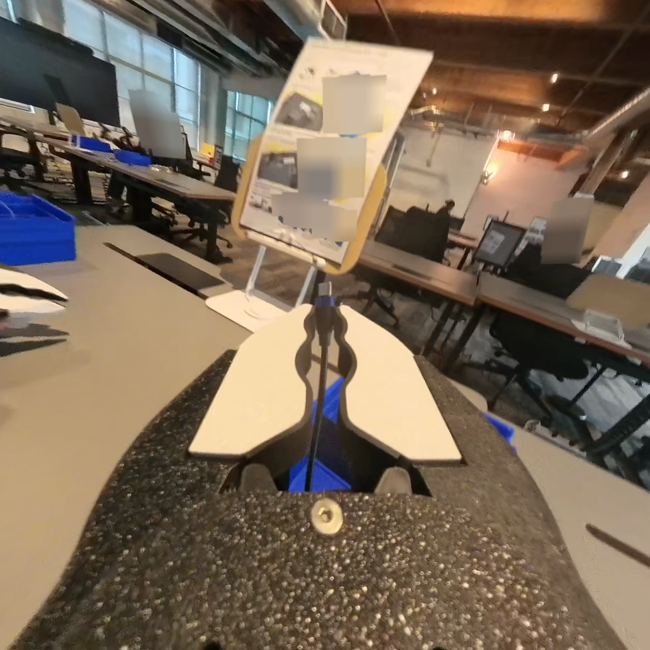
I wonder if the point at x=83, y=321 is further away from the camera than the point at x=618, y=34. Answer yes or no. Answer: no
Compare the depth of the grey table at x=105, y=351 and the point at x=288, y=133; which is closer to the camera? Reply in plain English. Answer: The grey table at x=105, y=351 is in front.
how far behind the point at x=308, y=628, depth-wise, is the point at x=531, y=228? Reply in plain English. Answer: That's about 137.9 inches.
